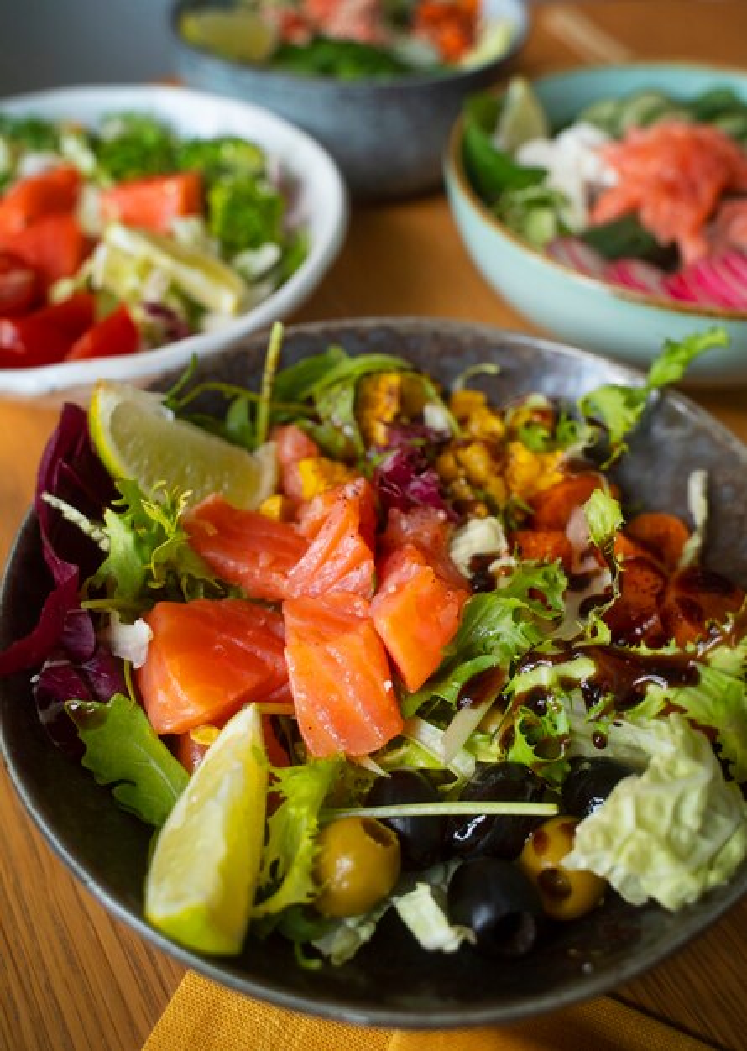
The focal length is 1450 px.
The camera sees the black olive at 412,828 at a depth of 0.360 metres.
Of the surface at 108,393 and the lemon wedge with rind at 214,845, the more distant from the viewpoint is the surface at 108,393.
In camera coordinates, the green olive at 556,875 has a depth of 0.348 metres.
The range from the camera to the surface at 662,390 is 0.457 metres.
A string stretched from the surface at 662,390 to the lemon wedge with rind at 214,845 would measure 0.211 metres.
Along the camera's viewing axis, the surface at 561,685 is 0.371 metres out.
